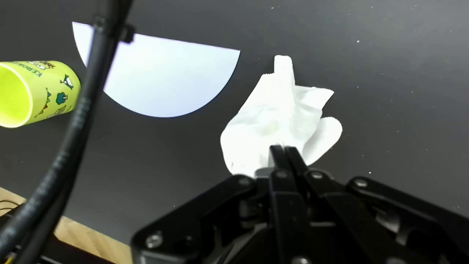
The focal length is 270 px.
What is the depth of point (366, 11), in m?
0.346
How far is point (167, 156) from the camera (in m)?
0.453
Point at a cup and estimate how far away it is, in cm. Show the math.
Pixel: (39, 83)
Edges: (40, 61), (40, 120)
Apparent span = 120 - 61 = 59 px
Actual span ≈ 8.7 cm
Distance = focal length * actual span / apparent span = 270 * 8.7 / 59 = 39.8 cm
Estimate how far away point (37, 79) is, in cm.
36.4
